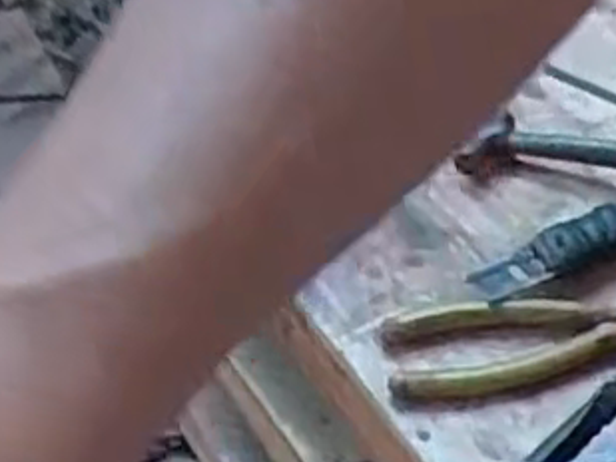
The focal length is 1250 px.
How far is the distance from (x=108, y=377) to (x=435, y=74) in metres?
0.086

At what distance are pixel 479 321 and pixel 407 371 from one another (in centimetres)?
4.5

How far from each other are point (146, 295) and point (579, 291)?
0.454 m

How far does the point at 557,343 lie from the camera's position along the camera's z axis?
58.4cm

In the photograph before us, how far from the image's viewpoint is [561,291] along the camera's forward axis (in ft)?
1.964

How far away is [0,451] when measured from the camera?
0.514ft

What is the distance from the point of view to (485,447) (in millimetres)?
556

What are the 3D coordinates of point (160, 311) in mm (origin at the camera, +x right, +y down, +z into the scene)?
(-20, 11, 175)

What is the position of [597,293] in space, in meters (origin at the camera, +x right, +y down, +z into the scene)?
(0.141, 0.030, 0.598)

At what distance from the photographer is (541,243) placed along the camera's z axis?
61.8 centimetres

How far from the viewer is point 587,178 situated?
65.9 cm

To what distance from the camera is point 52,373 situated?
0.165 meters

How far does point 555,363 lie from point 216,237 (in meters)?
0.423

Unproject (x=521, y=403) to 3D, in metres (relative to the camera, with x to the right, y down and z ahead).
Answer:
(0.098, 0.079, 0.565)

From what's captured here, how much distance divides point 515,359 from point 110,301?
1.399 ft

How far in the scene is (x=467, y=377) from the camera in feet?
1.874

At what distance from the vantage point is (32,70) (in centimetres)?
140.0
